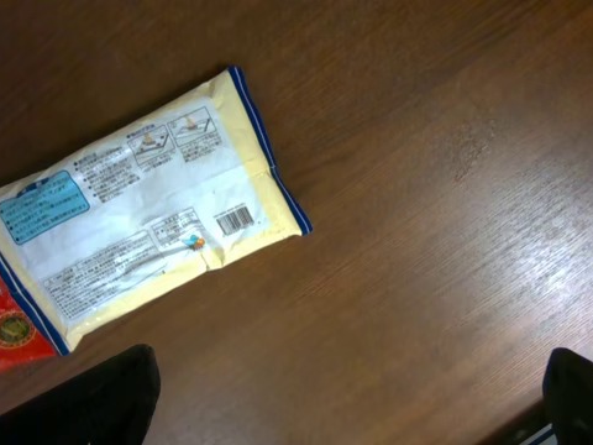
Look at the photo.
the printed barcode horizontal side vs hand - Left
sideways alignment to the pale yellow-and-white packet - Left: 0.165 m
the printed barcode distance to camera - 0.305 m
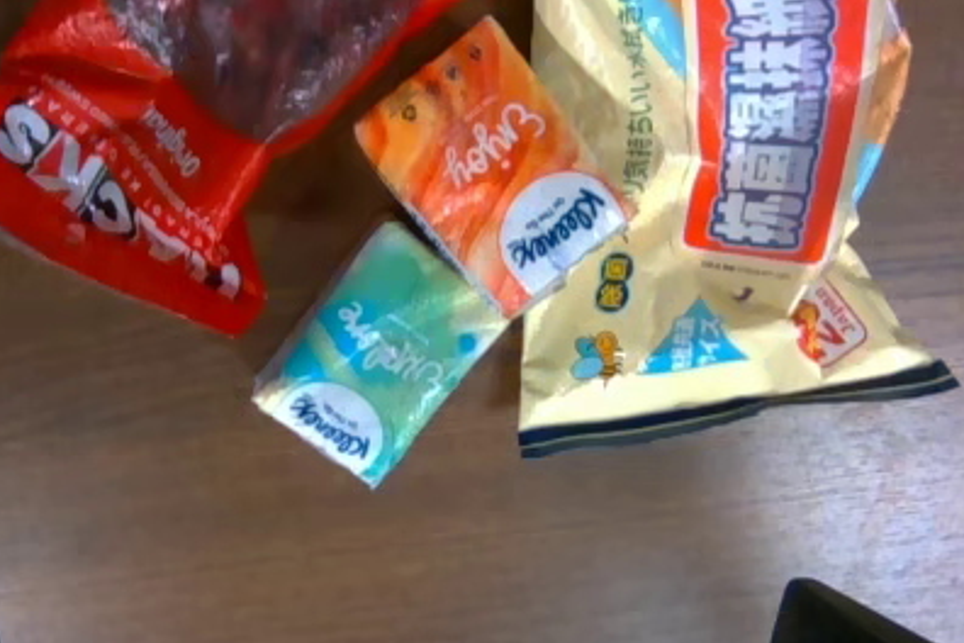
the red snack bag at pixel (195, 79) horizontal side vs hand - Left
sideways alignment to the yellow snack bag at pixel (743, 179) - Right: 0.109 m
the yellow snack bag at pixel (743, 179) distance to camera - 0.242 m
